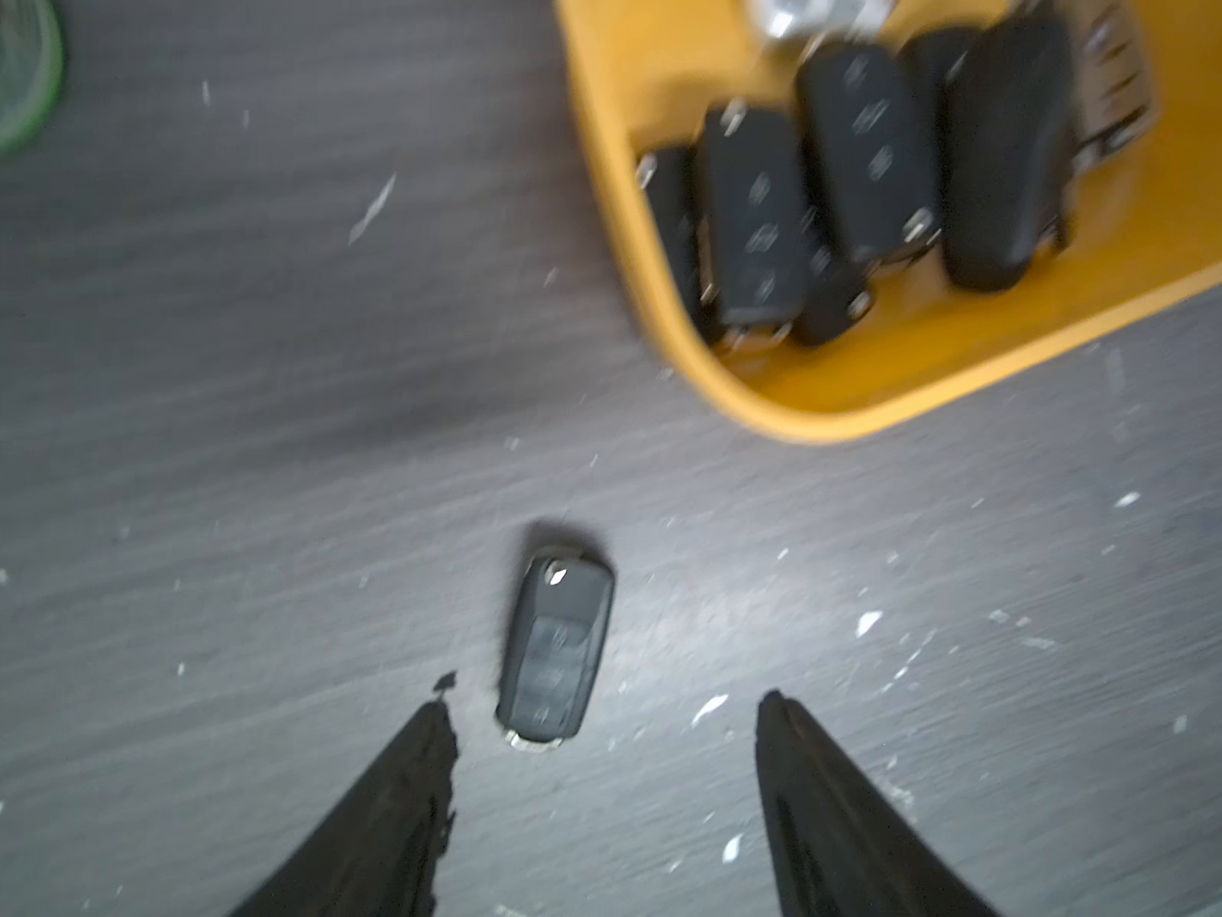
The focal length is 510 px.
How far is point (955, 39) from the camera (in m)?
0.176
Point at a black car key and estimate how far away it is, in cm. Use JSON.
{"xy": [559, 625], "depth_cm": 17.4}
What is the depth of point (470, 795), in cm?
19.2
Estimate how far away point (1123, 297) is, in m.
0.143
